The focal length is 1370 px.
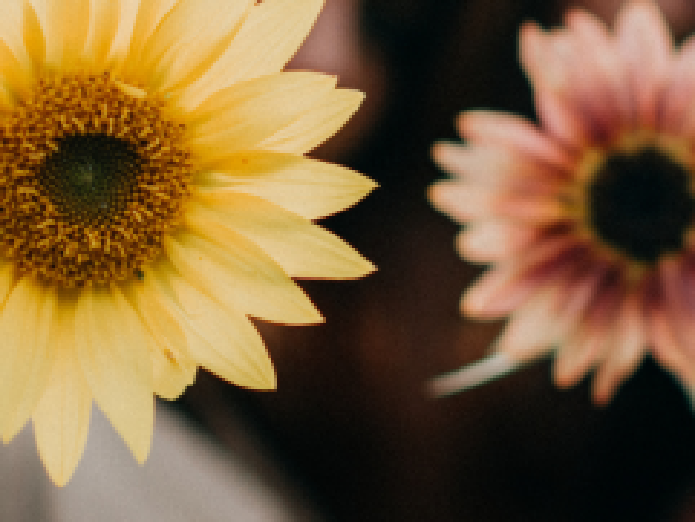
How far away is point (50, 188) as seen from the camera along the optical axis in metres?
0.42

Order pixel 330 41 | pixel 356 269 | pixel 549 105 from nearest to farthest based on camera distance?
pixel 356 269 → pixel 549 105 → pixel 330 41

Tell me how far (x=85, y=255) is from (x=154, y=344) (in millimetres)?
34

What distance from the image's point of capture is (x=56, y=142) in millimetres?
427

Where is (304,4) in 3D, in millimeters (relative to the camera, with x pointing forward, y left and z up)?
(414, 13, 77)

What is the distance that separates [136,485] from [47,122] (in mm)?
1392

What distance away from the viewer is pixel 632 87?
59 centimetres

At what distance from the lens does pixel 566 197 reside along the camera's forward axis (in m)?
0.58

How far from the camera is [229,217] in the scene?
1.41ft

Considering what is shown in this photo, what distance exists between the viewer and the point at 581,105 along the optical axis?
0.58m

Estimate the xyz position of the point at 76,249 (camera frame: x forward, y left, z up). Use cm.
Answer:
(43, 8, 0)

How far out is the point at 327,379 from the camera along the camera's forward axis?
106 inches

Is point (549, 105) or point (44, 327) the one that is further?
point (549, 105)

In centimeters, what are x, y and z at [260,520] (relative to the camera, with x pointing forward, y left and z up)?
(182, 10, -33)

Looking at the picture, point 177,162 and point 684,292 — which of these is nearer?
point 177,162

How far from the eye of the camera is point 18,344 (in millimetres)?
435

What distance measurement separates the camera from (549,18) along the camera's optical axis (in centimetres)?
201

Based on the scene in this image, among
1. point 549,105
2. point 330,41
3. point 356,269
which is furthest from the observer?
point 330,41

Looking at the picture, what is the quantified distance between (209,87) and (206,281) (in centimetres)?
6

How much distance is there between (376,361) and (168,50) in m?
2.28

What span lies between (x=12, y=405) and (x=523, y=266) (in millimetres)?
236

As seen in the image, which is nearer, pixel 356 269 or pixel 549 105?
pixel 356 269

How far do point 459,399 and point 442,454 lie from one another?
0.15 m
